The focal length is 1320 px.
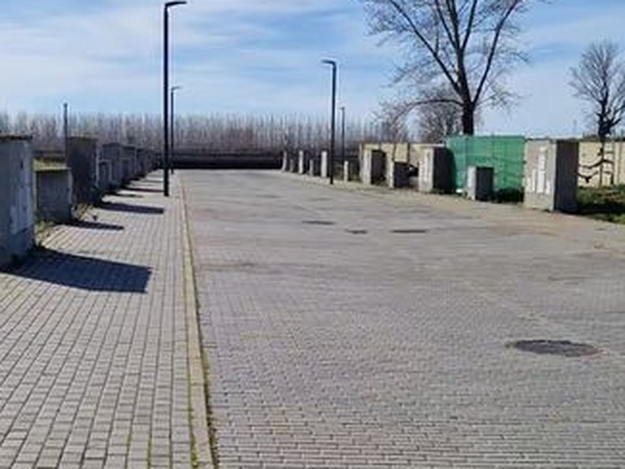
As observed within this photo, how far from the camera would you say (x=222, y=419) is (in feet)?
29.7

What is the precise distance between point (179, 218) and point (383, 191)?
23248 millimetres

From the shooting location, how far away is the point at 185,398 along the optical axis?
975 cm

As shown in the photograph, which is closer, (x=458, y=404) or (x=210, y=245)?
(x=458, y=404)

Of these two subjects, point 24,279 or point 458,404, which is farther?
point 24,279

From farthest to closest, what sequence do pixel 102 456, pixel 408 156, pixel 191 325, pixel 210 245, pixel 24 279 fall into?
1. pixel 408 156
2. pixel 210 245
3. pixel 24 279
4. pixel 191 325
5. pixel 102 456

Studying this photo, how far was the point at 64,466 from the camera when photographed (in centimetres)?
755

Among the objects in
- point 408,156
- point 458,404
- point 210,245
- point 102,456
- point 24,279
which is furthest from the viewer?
point 408,156

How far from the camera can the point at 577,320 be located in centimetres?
1491

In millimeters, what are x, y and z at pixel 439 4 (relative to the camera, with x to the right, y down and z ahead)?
(6309, -11347, 67139)

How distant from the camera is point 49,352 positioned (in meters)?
11.6

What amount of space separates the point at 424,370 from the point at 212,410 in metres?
2.60

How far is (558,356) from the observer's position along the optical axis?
12278mm

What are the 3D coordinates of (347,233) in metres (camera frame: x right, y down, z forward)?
(0.74, 0.00, 28.65)

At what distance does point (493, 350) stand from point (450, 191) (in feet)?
133

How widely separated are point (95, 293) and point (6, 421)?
759 cm

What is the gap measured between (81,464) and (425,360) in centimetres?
492

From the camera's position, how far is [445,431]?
8.88m

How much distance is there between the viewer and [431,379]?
1090 centimetres

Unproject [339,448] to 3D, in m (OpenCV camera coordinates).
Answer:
(0.17, 1.36, 8.28)

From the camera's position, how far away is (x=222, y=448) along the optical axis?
323 inches

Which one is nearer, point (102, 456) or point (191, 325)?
point (102, 456)

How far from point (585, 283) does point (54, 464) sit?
12.4 m
